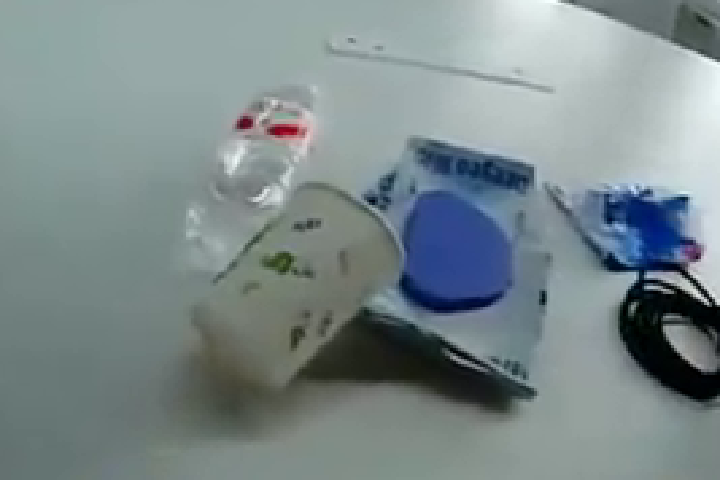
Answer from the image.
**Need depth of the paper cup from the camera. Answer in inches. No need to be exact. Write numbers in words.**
Nine inches

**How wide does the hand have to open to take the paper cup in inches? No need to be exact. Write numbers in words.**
Two inches

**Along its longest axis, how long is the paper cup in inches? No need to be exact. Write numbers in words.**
Four inches

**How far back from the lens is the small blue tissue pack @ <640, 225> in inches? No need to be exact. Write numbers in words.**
Nineteen inches

